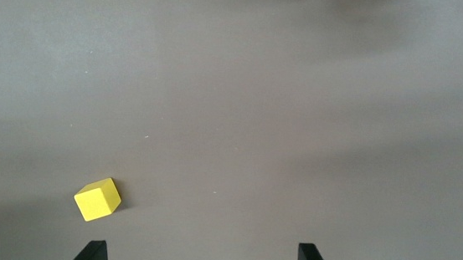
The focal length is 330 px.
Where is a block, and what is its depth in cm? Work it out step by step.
Location: (97, 199)
Edge pixels: (79, 207), (117, 192)
Apparent size = √((117 - 79)² + (207 - 192)²) = 41 px
Real size ≈ 6.7 cm
Distance = focal length × real size / apparent size = 330 × 6.7 / 41 = 53.9 cm
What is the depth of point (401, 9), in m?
0.489
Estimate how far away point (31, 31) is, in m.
0.516
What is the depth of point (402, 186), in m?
0.552
